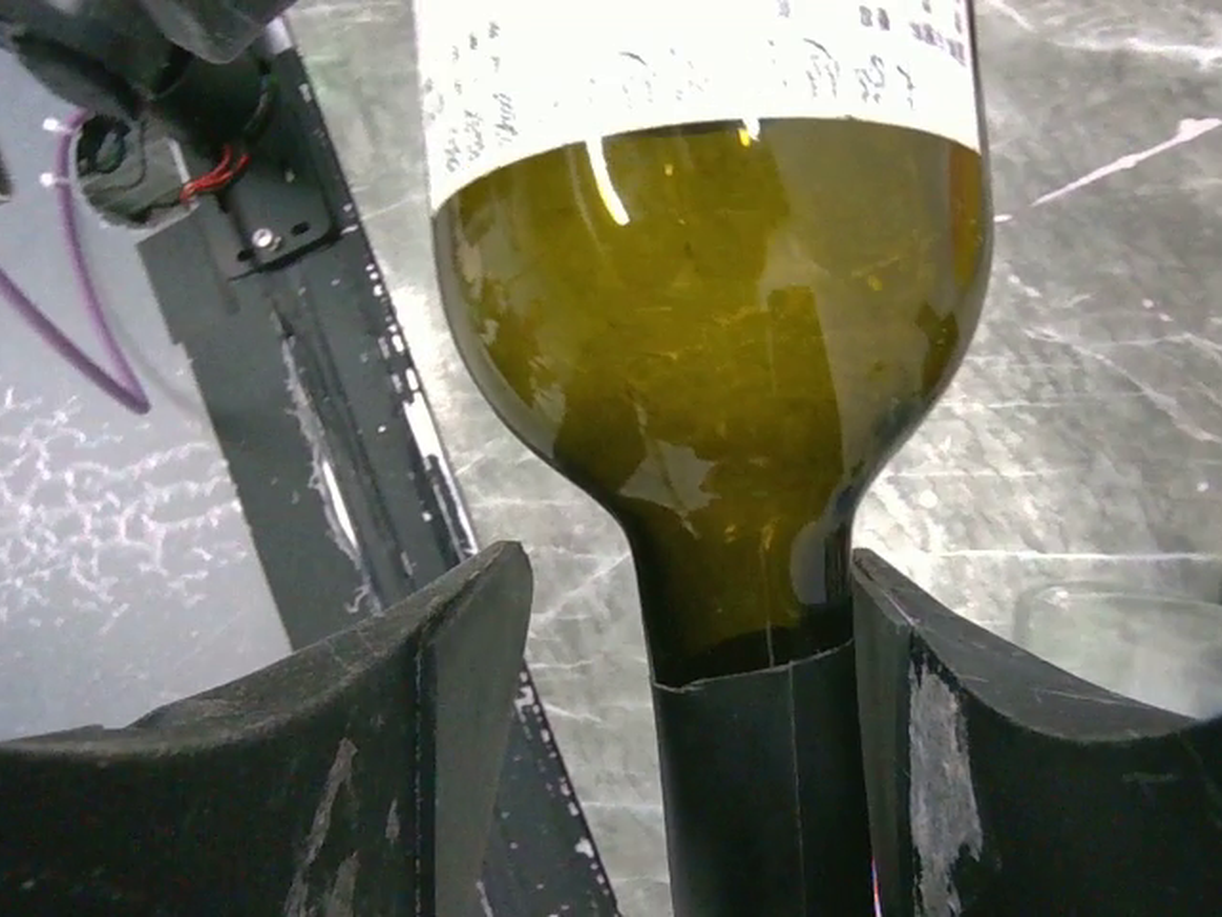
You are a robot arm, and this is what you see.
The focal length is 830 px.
Would you say the gold-labelled bottle at pixel [713, 277] is wider than 3in?
A: No
B: Yes
A
In camera-relative terms, what left/right, up/down and forward/back movement carries the gold-labelled bottle at pixel [713, 277] to the position of the wine bottle at pixel [707, 167]?
0.0in left, then 0.5in up, then 0.1in back.
